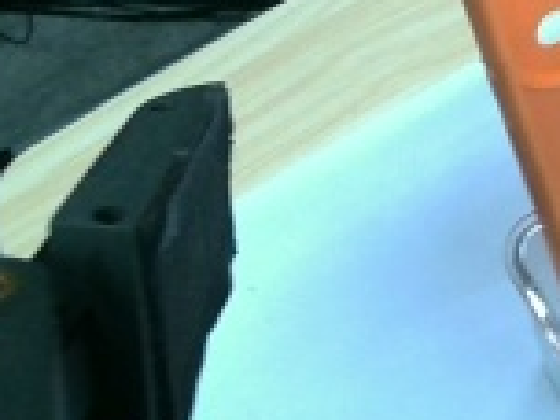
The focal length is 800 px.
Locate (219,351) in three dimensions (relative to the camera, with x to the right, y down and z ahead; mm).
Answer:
(-19, 45, 266)

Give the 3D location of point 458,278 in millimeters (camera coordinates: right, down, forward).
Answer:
(56, 21, 247)

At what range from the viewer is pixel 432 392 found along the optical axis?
0.234 m

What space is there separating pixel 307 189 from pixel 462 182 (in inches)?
2.16

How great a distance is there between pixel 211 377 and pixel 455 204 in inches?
3.77

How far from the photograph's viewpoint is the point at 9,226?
0.350 meters

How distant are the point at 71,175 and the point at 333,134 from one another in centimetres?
11.4

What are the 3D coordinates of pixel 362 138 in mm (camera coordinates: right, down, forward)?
(30, -26, 284)

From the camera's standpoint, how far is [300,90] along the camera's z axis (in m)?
0.328

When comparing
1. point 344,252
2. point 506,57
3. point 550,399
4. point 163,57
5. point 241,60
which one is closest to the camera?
point 506,57

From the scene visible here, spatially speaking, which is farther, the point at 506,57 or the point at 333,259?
the point at 333,259

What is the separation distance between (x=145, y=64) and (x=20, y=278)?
48.70 inches

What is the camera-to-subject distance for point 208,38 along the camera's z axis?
4.142 feet

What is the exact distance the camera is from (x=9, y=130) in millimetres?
1311

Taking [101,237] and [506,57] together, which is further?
[506,57]

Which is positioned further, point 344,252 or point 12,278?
point 344,252

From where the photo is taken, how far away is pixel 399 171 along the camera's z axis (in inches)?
10.75

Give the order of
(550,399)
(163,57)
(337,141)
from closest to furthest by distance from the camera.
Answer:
(550,399) → (337,141) → (163,57)

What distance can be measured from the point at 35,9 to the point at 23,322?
1.462 m

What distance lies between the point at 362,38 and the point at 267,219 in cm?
9.7

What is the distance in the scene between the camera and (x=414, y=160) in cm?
27.2

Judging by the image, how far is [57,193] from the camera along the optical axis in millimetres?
347

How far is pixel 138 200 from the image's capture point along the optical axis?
0.271 feet
